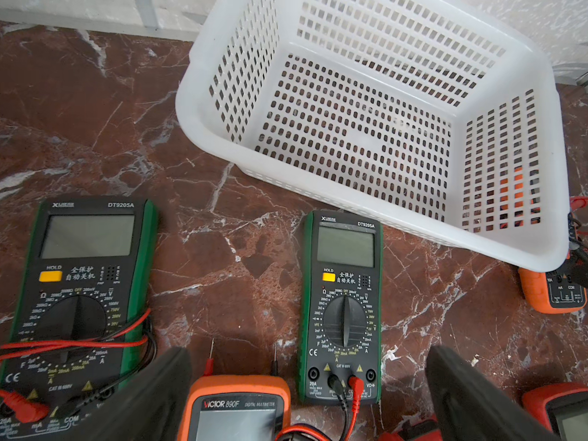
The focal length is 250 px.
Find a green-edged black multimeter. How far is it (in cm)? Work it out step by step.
Location: (340, 331)
Opposite edges: (302, 307), (380, 308)
Size in pixels = sqrt((380 - 302)^2 + (308 - 307)^2) = 78 px
True size: about 7.8 cm
Distance = focal length * true size / size in pixels = 250 * 7.8 / 78 = 25.0 cm
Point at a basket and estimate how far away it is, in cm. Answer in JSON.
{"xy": [384, 106], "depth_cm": 35.2}
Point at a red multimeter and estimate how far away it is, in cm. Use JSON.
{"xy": [565, 406], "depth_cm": 26.2}
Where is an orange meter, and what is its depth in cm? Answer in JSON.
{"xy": [237, 408], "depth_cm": 18.7}
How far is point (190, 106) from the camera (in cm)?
17.2
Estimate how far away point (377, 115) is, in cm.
34.0
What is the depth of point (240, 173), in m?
0.281
